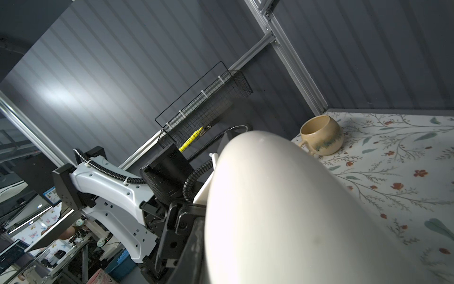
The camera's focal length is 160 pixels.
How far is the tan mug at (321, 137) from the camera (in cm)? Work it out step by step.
Real size: about 11.4 cm
Edges: (321, 155), (322, 115)
Size in pixels = sqrt((322 - 321)^2 + (155 - 115)^2) = 40 px
Distance = focal length * real size / size in pixels = 160 * 11.4 / 40 = 45.6 cm
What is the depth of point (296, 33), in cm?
58.6
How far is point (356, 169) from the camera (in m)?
0.371
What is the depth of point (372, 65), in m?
0.431
